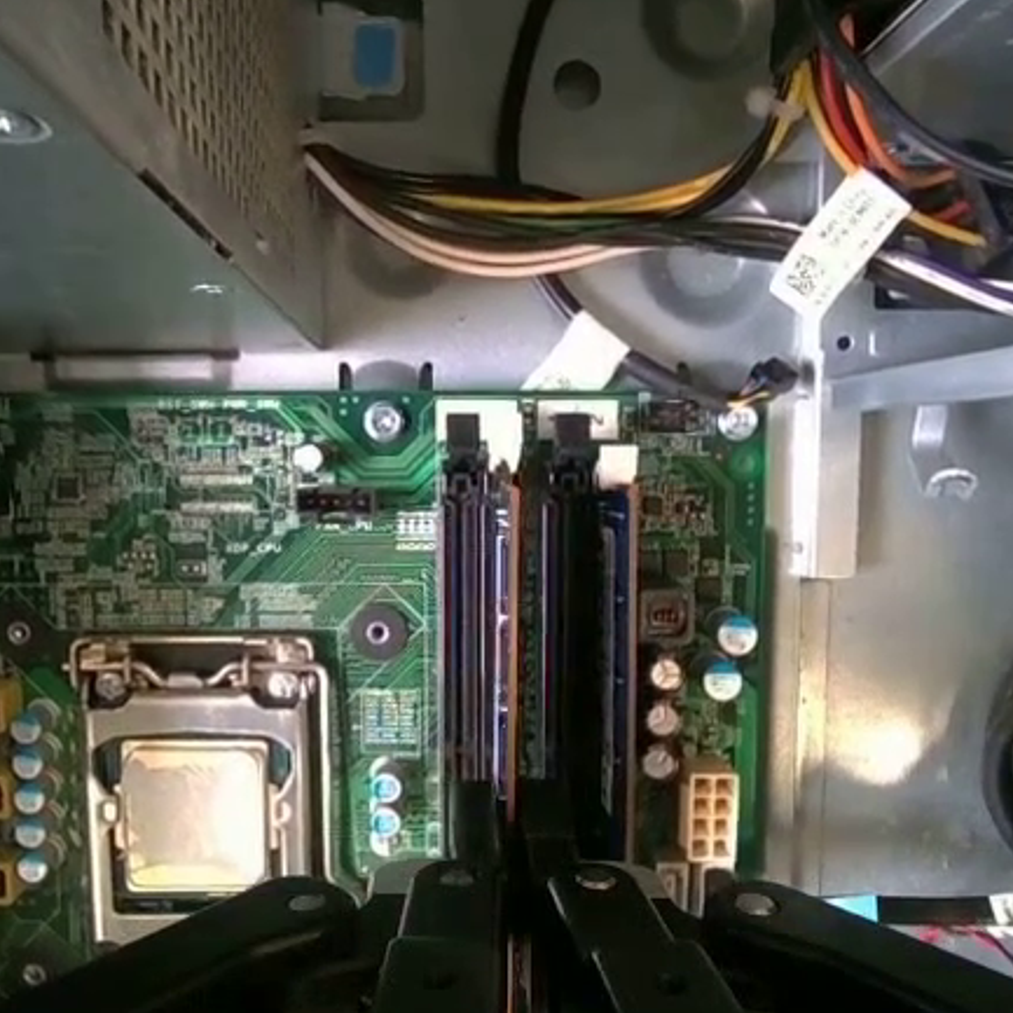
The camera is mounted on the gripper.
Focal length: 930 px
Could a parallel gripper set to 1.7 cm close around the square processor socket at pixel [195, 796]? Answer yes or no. no
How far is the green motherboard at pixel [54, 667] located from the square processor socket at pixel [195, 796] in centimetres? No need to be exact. 4 cm
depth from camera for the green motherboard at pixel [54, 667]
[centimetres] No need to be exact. 19 cm
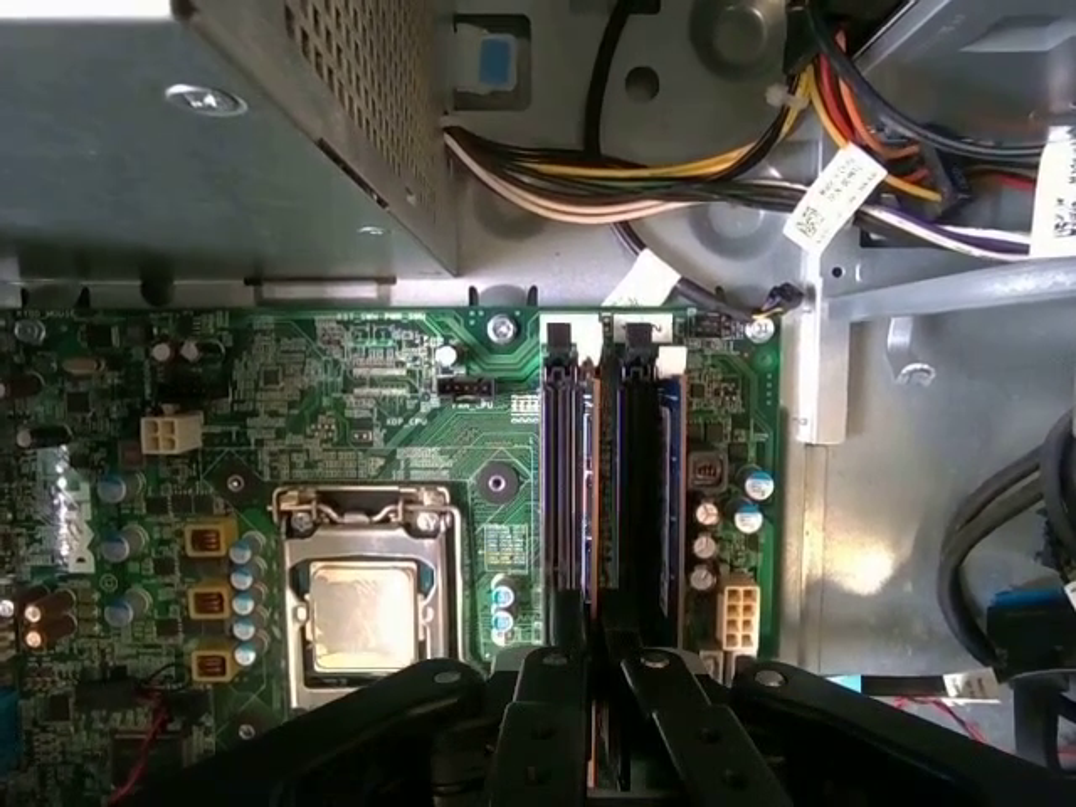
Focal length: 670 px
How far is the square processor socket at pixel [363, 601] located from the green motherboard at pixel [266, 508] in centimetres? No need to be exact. 4 cm
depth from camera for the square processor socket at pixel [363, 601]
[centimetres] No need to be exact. 19 cm
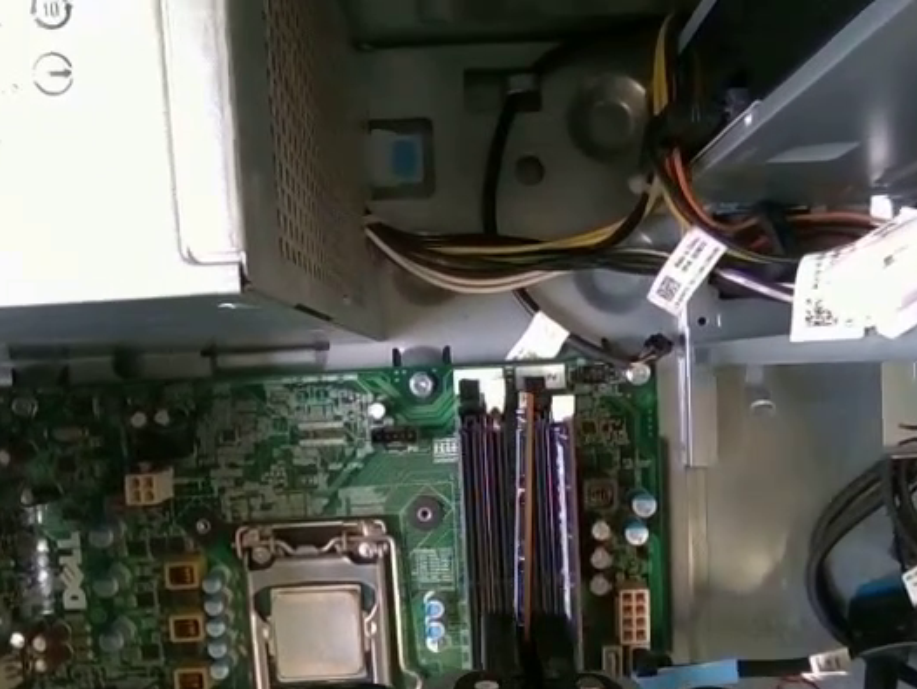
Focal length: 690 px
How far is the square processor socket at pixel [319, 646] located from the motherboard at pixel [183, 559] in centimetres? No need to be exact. 5 cm
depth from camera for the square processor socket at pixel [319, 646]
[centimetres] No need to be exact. 23 cm
